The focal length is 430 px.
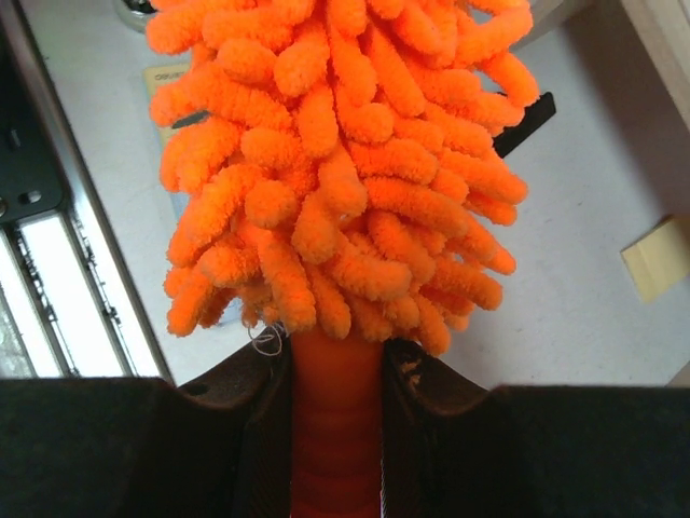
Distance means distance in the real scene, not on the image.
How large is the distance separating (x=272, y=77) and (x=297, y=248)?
3.5cm

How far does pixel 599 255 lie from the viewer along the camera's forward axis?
35.6 cm

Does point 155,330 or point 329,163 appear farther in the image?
point 155,330

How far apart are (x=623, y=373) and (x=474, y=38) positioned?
35.9 cm

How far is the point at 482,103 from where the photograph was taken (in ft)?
0.332

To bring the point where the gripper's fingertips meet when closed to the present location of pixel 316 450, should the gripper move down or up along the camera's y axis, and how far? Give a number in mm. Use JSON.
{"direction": "down", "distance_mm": 30}

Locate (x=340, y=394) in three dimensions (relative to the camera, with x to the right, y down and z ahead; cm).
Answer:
(-0.1, 3.2, 10.4)

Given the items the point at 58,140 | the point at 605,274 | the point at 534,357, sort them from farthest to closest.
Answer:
the point at 605,274, the point at 534,357, the point at 58,140

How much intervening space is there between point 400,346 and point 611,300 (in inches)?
12.99

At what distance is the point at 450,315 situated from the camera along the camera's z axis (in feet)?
0.386

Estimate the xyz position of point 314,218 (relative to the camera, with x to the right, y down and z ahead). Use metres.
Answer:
(-0.006, -0.009, 0.089)

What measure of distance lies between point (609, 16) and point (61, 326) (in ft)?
1.615

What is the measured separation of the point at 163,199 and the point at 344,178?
209 mm

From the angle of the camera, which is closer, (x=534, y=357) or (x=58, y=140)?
(x=58, y=140)

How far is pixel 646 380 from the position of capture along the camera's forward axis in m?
0.361

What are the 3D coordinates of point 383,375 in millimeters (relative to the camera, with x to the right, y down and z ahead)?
(10, 27, 103)

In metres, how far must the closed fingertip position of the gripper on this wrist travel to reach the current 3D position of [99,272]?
0.177

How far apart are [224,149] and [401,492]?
0.075 m

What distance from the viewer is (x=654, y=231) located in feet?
1.211

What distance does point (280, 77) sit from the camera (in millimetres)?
84

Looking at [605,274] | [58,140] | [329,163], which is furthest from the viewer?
[605,274]

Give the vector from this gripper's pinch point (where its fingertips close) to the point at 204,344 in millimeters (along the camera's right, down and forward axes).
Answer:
(-85, 33, 115)

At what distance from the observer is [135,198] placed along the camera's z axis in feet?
0.852

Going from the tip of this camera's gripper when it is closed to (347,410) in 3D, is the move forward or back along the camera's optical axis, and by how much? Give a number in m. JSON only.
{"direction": "back", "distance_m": 0.044}

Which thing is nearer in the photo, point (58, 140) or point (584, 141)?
point (58, 140)

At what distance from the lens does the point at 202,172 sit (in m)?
0.090

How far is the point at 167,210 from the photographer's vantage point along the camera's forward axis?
26.4cm
